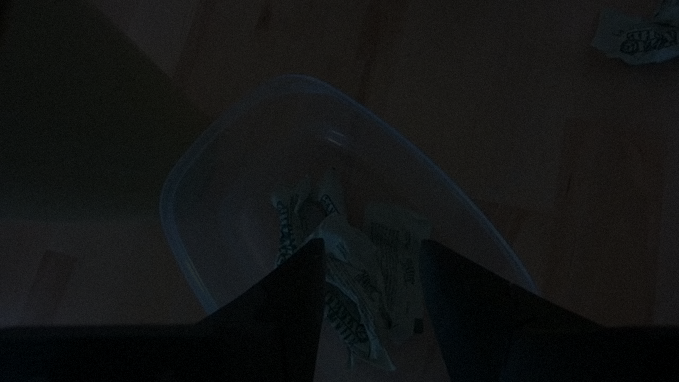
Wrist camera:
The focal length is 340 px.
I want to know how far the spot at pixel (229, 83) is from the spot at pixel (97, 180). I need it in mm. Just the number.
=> 101
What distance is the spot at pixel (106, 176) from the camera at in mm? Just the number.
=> 124
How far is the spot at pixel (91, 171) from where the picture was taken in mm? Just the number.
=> 117
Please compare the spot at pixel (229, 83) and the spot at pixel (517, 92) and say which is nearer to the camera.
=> spot at pixel (517, 92)
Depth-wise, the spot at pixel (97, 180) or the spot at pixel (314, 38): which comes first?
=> spot at pixel (97, 180)
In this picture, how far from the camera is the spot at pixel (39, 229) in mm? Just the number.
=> 202
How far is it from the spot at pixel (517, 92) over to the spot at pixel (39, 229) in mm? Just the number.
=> 278
